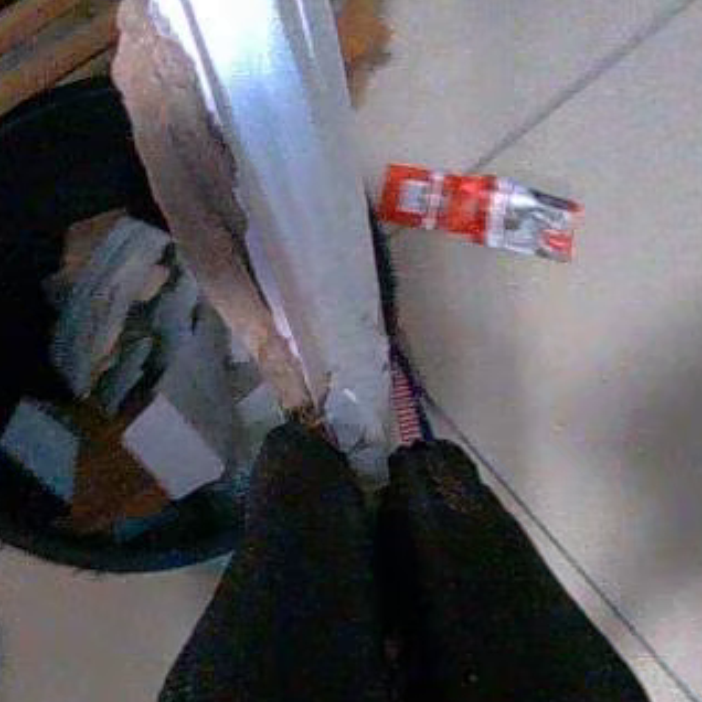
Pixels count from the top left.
Question: Which side of the long silver wrapper at (259, 120), right or left from the camera's view, can a gripper come in from sideways with no risk of bumping the small red wrapper at (477, 210)?
Answer: Left.

Question: Which would a tape measure from the camera show a bigger reading for, the small red wrapper at (477, 210) or the long silver wrapper at (259, 120)?
Answer: The small red wrapper.

Question: To keep the small red wrapper at (477, 210) from colliding with the long silver wrapper at (259, 120), which sideways direction in the image should it not be moved, right or left?
Answer: Left.

Question: Moving straight from the camera at a steady speed, which of the long silver wrapper at (259, 120) or the small red wrapper at (477, 210) would be reached later?
Answer: The small red wrapper.

